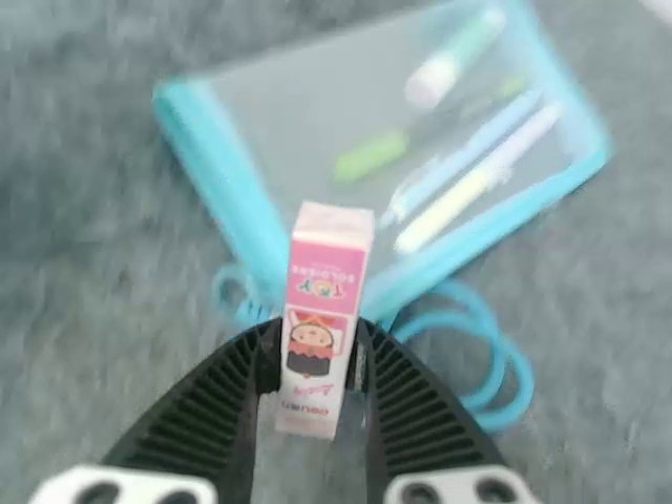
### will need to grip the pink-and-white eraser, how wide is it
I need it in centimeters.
Around 1.7 centimeters across.

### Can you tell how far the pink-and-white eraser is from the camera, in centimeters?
Close to 10.4 centimeters.

